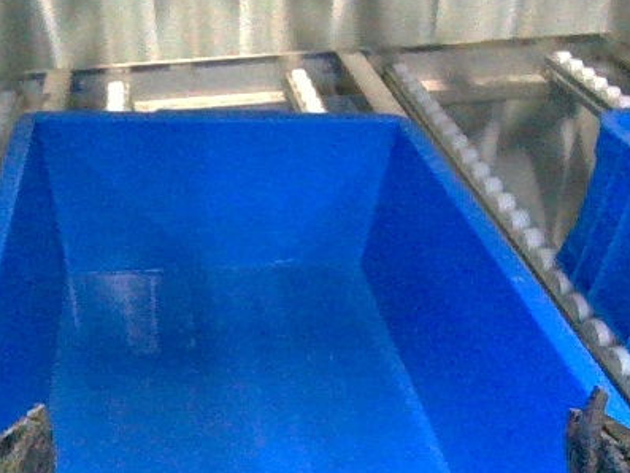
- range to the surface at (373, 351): 23.3 inches
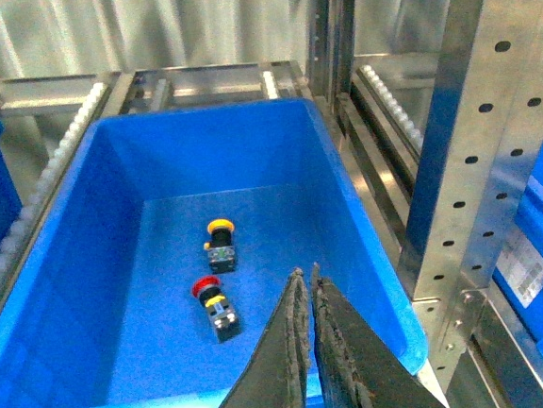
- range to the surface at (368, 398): 2.4 inches
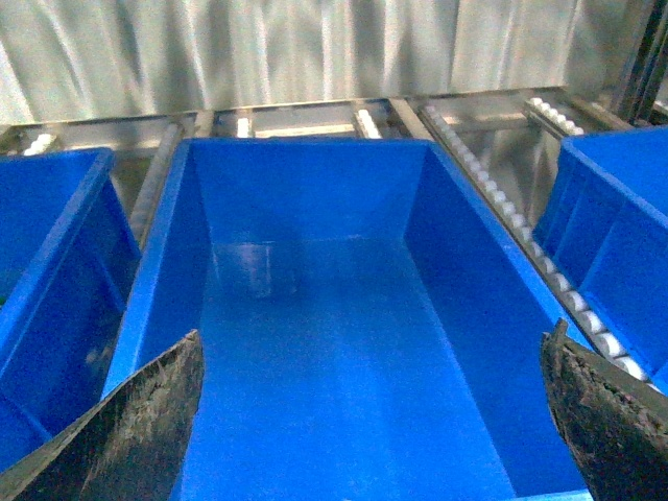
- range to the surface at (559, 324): 3.7 inches
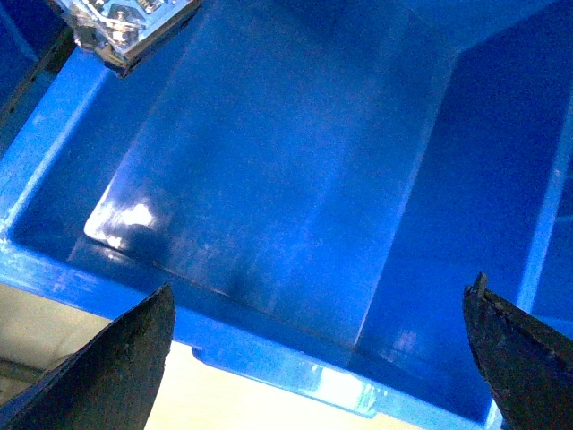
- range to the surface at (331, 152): 15.9 inches
